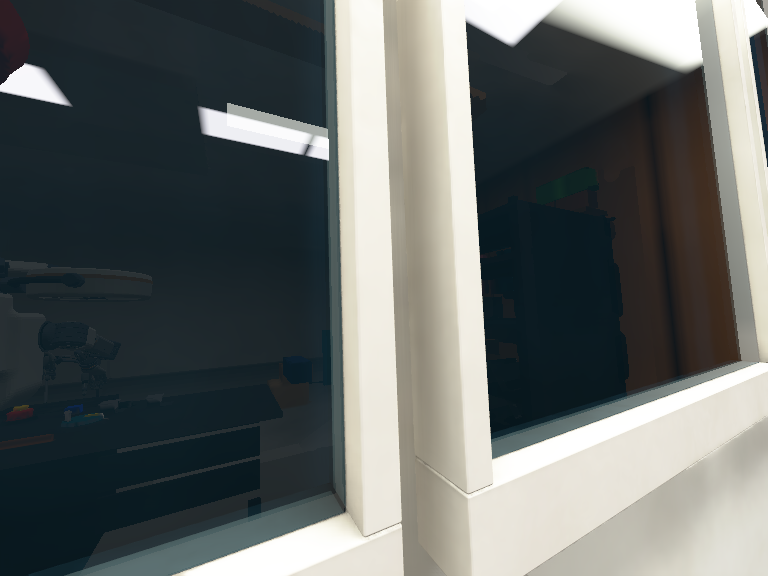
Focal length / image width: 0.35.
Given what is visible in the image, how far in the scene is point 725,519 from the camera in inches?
25.69

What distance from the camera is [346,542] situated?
16.0 cm

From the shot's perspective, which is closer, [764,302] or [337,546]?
[337,546]

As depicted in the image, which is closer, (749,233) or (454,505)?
(454,505)

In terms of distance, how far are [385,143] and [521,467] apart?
257 mm

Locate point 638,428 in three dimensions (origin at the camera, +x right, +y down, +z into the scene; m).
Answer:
(0.259, 0.143, 0.301)

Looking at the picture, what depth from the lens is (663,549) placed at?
1.713 feet

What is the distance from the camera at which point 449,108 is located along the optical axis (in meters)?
0.219

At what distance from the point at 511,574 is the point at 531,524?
35 millimetres

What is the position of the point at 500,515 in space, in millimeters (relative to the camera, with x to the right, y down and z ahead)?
(82, 159, 207)

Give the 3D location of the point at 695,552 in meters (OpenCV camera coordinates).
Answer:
(0.605, 0.514, 0.576)

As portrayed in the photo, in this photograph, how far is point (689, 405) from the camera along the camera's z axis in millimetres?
360

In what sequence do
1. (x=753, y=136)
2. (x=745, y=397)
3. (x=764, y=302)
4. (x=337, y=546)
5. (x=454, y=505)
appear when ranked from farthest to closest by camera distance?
(x=753, y=136) → (x=764, y=302) → (x=745, y=397) → (x=454, y=505) → (x=337, y=546)

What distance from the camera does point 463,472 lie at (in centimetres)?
20.0

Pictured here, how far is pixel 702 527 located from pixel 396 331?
81.8cm

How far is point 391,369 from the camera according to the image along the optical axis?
0.178 meters

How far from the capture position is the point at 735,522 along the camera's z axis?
2.218 ft

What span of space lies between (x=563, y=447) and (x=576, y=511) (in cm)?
4.8

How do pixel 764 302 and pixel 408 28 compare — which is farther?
pixel 764 302

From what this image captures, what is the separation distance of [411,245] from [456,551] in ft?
0.747

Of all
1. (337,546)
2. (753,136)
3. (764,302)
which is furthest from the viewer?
(753,136)

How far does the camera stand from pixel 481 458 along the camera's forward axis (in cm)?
20.4

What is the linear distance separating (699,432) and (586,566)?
0.810ft
